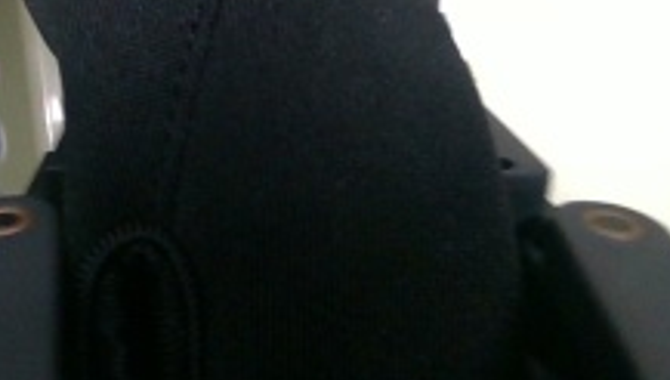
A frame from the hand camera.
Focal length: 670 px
Range to pixel 486,332?

Roughly 7.3 centimeters from the viewpoint.

Who's farther from the camera here, pixel 211,248 or pixel 659,66?

Pixel 659,66 is further.

Answer this for the image: pixel 643,81 closer to the camera than pixel 208,193? True or false?

False

Give me the depth of the black glove at 251,72.

About 7.1 centimeters from the camera.

Camera-to-pixel 307,125 range?

7.1 centimeters from the camera.

